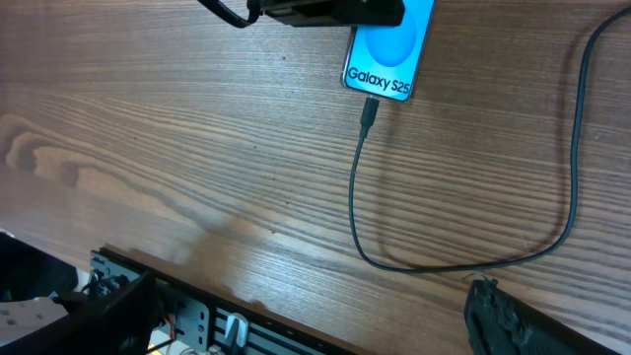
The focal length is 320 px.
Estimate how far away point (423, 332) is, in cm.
30.9
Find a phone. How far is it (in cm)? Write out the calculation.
Location: (385, 47)
Endpoints: (351, 34), (421, 52)
Apparent size = √((421 - 351)² + (52 - 34)²) = 72 px
Real size ≈ 6.3 cm
Depth = focal length · real size / apparent size = 320 · 6.3 / 72 = 28.0 cm
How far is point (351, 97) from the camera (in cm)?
31.4
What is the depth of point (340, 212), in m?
0.331
